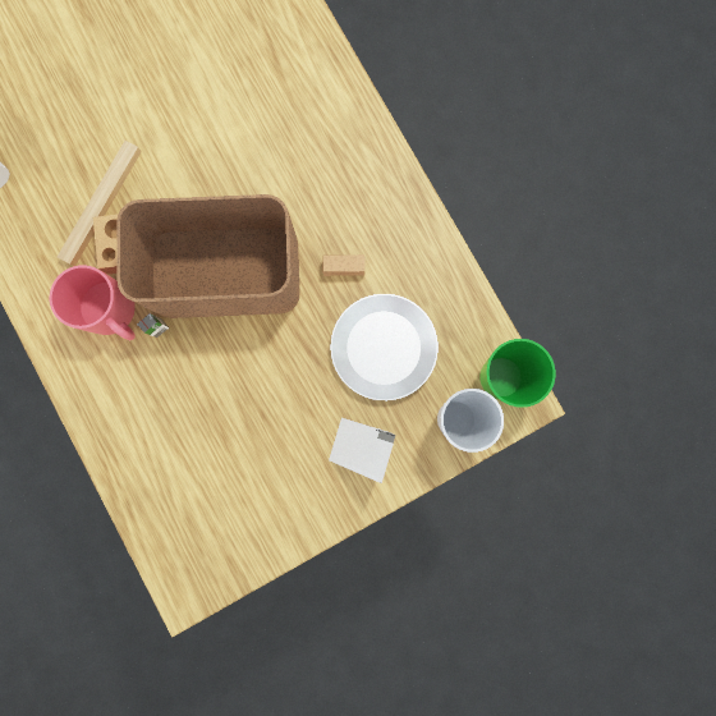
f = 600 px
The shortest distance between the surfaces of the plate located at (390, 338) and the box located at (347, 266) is 3.3 centimetres.
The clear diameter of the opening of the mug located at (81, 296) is 7.3 centimetres.
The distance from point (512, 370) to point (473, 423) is 9.0 centimetres.
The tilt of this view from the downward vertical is 5 degrees.
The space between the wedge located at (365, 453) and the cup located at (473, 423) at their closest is 5.5 centimetres.
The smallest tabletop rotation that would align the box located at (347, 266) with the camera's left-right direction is 1 degree.
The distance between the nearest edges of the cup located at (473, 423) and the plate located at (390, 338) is 3.8 centimetres.
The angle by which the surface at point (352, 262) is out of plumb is 90 degrees.
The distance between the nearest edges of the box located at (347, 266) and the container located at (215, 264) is 3.4 centimetres.
